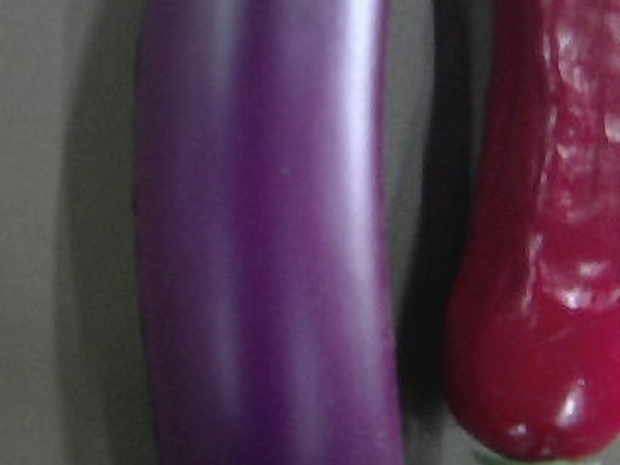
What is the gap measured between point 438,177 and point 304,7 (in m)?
0.061

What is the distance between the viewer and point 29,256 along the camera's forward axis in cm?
14.7

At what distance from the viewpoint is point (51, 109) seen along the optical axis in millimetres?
149

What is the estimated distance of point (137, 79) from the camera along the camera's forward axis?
5.43 inches

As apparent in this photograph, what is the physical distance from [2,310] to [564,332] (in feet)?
0.340

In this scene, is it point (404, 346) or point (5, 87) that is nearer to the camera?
point (5, 87)

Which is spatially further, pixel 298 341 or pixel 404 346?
pixel 404 346

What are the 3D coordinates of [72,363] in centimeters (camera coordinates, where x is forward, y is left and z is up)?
(15.0, 4.6, -2.5)

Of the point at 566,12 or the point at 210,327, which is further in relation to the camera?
the point at 566,12

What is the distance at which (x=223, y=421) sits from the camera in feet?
0.407

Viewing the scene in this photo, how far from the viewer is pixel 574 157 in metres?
0.158

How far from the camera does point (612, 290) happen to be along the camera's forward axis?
0.507 feet

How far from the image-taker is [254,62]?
0.415 ft

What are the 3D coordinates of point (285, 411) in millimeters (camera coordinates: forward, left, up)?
(123, 4, -27)

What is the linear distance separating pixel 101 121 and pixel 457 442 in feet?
0.330

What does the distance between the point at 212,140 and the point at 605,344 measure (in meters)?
0.082

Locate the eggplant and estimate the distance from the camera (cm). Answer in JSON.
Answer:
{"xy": [269, 230], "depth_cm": 12.5}

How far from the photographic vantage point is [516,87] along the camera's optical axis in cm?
16.3
